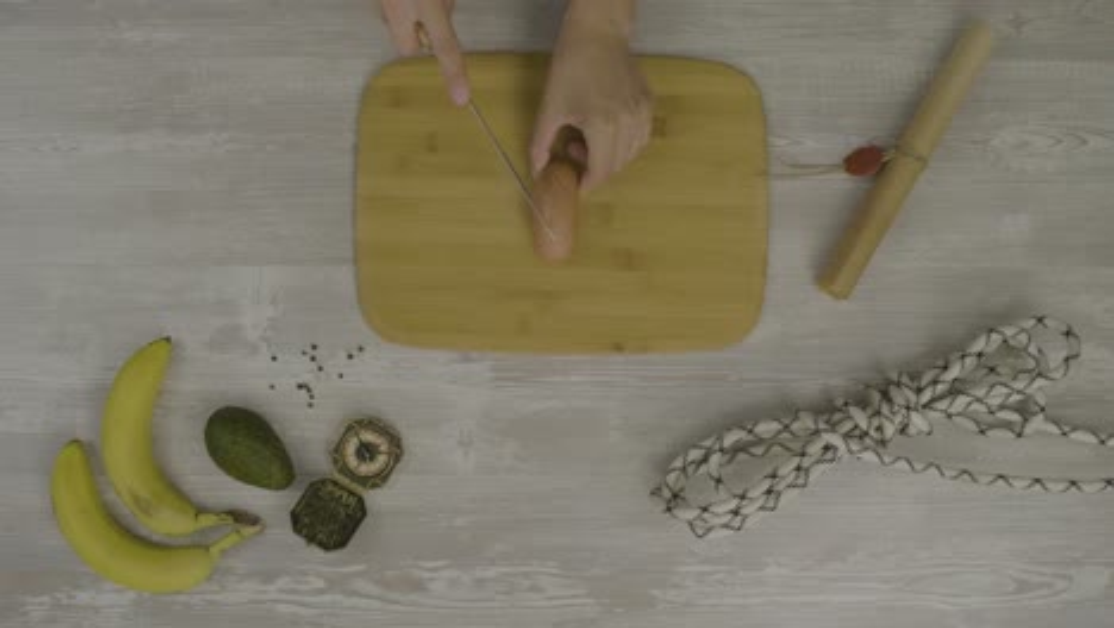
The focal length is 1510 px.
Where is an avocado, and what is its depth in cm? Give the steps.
Pixel: (248, 448)
Opposite edges: (210, 417), (289, 484)
Apparent size = √((289 - 210)² + (484 - 417)²) = 104 px
True size ≈ 9.1 cm
Depth = focal length · true size / apparent size = 1510 · 9.1 / 104 = 132.1 cm
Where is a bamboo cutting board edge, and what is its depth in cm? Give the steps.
Pixel: (558, 343)
Opposite edges: (358, 262), (767, 248)
Apparent size = √((767 - 358)² + (262 - 248)²) = 409 px
True size ≈ 36.6 cm
Depth = focal length · true size / apparent size = 1510 · 36.6 / 409 = 135.1 cm
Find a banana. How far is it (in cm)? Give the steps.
Pixel: (120, 541)
Opposite edges: (51, 493), (205, 579)
Apparent size = √((205 - 51)² + (579 - 493)²) = 176 px
True size ≈ 15.7 cm
Depth = focal length · true size / apparent size = 1510 · 15.7 / 176 = 134.7 cm
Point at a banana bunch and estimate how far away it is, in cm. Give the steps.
Pixel: (136, 493)
Opposite edges: (120, 369), (160, 591)
Apparent size = √((160 - 120)² + (591 - 369)²) = 226 px
True size ≈ 20.0 cm
Depth = focal length · true size / apparent size = 1510 · 20.0 / 226 = 133.6 cm
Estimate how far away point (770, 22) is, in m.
1.402
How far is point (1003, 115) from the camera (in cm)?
138.9
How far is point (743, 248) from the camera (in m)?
1.351
